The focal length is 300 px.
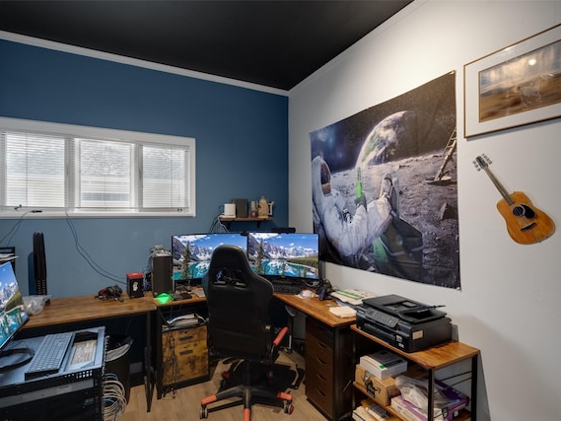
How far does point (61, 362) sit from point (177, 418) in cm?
106

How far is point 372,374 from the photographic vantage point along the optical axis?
74.4 inches

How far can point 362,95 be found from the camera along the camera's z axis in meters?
2.56

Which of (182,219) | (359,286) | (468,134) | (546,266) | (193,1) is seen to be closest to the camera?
(546,266)

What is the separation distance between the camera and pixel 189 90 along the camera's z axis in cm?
315

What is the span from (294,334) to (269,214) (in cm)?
139

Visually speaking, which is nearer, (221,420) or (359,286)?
(221,420)

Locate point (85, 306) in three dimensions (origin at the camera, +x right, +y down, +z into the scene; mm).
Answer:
(-1553, 759, 2371)

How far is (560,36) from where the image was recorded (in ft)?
4.57

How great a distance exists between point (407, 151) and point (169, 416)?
259 cm

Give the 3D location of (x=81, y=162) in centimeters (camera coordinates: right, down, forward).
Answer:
(-181, -44, 272)

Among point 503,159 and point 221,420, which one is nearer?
point 503,159

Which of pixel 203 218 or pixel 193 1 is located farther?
pixel 203 218

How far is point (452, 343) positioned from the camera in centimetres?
179

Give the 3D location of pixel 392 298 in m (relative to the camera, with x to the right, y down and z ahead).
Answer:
(0.77, 0.60, 2.05)

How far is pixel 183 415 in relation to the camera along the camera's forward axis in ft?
7.22

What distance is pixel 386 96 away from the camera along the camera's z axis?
2320mm

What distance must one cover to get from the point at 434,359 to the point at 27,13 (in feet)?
11.6

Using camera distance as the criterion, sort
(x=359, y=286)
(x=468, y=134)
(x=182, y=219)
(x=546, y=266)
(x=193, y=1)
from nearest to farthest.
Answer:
(x=546, y=266) < (x=468, y=134) < (x=193, y=1) < (x=359, y=286) < (x=182, y=219)

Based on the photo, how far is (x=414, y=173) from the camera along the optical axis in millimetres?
2071

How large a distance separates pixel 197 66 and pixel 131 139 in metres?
1.00

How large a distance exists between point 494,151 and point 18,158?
3.49 metres

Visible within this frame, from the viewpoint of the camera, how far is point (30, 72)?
8.20ft
